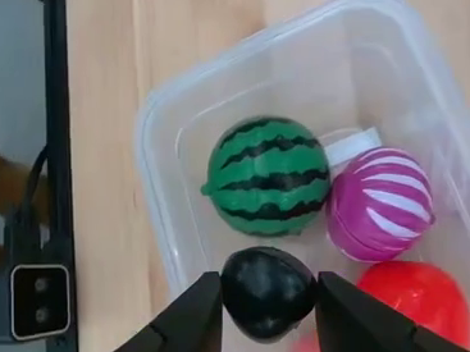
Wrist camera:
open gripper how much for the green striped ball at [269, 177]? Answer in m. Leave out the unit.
0.057

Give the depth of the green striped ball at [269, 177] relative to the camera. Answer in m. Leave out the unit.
0.184

